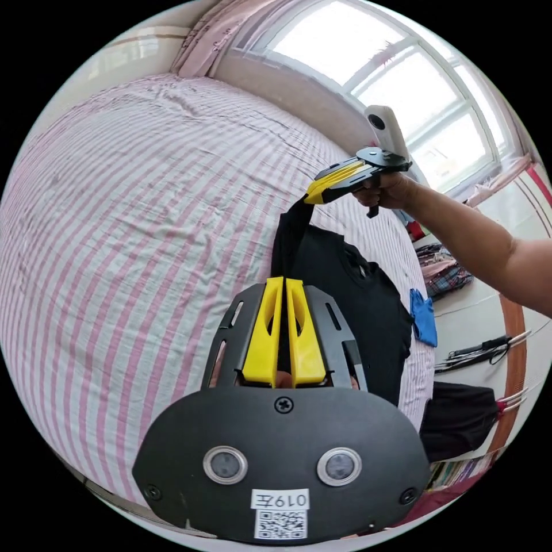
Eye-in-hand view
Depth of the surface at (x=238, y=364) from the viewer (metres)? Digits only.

0.065

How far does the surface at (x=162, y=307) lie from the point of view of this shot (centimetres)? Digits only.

20.1

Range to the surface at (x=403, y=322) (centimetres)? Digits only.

49.8

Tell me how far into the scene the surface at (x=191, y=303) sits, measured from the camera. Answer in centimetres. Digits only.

22.5

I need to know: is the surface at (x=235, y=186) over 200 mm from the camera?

yep

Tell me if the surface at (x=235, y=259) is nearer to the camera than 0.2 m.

nope

